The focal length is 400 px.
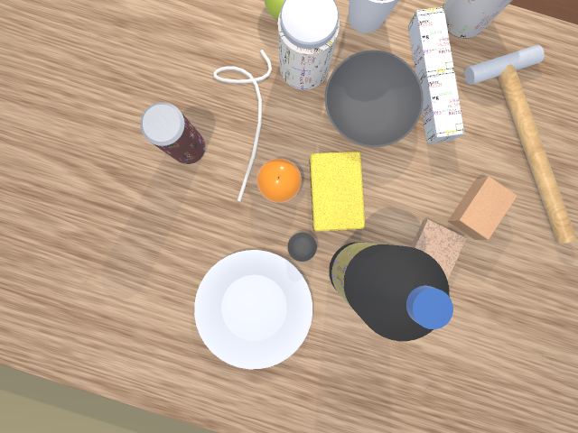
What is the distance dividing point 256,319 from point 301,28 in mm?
400

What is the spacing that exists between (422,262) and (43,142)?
22.63 inches

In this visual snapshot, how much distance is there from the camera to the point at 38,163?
0.612 m

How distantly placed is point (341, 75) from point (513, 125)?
0.276 metres

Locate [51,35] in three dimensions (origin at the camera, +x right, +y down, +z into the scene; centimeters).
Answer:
(-36.6, -27.9, 62.1)

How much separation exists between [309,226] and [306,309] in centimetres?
12.3

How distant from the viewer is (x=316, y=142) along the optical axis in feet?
2.020

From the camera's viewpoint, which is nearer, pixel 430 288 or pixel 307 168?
pixel 430 288

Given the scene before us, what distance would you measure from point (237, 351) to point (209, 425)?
0.119 metres

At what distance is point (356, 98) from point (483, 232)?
269mm

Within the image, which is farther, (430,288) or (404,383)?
(404,383)

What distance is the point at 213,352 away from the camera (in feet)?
1.917

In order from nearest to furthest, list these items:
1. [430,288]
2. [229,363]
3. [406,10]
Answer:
[430,288]
[229,363]
[406,10]

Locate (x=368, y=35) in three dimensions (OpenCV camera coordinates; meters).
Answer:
(0.124, -0.280, 0.624)

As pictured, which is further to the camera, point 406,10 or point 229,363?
point 406,10

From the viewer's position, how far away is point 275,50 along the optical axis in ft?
2.040

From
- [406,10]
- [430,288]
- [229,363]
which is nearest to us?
[430,288]

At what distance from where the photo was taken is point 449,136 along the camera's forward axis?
0.580 metres

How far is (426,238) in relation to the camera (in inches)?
23.12

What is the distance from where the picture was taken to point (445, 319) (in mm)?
296

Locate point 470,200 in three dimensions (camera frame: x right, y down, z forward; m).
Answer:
(0.260, -0.023, 0.579)

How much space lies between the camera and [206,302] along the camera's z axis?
23.28 inches

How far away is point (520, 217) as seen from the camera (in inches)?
24.09
